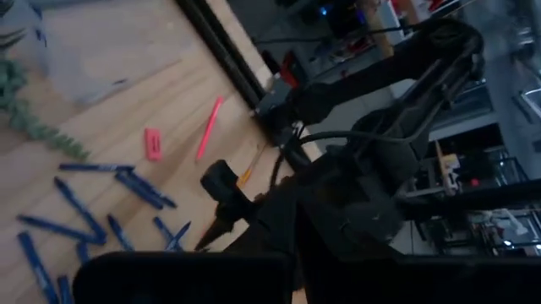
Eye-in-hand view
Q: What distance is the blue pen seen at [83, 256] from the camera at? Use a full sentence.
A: Seen from the camera, the blue pen seen at [83, 256] lies at a depth of 306mm.
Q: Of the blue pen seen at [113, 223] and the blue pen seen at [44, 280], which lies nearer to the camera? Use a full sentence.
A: Between the blue pen seen at [113, 223] and the blue pen seen at [44, 280], the one closer to the camera is the blue pen seen at [44, 280].
